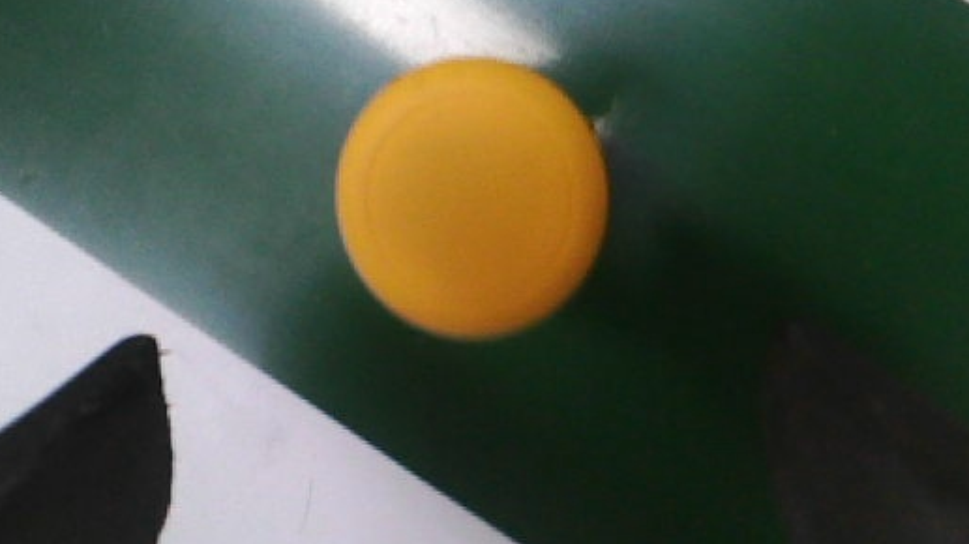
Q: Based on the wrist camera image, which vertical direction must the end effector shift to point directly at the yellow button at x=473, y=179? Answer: Up.
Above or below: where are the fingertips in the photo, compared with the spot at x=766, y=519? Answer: Above.
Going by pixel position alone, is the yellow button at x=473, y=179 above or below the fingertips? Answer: Above.
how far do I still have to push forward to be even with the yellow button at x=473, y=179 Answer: About 1.8 centimeters.
